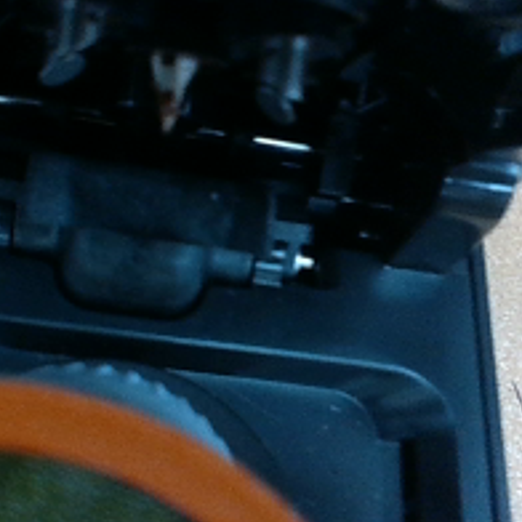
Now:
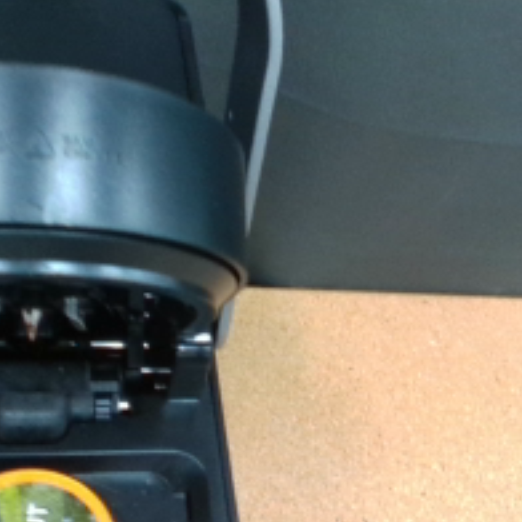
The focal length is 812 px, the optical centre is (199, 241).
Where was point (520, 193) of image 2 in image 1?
out of view
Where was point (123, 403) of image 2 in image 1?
[305, 259]
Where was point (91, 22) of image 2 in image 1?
out of view
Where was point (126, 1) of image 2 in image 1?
out of view
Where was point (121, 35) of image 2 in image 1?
out of view
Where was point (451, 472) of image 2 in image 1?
out of view
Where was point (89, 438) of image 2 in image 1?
[238, 318]
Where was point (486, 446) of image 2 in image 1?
out of view
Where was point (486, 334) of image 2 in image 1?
out of view
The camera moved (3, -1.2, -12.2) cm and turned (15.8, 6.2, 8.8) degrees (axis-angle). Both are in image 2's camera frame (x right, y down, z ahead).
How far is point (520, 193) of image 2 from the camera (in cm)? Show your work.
Same point in image 1: out of view, so can't triangulate
Estimated depth ≈ 57.5 cm
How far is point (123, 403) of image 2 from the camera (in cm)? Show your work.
Same point in image 1: (305, 259)
Lens distortion: small
Corrected for the turn = (305, 259) rotated by (-15.8, -6.2, -8.8) degrees = (238, 478)
Shift in x = 238 - 123 = 115 px
Pixels from centre = 238 - 199 = 39 px
Depth = (focal length * move right - pixels from centre * move ahead) / shift = (812 * 3 - 39 * (-12.2)) / 115 = (2436 - (-475.8)) / 115 = 2911.8 / 115 = 25.3 cm
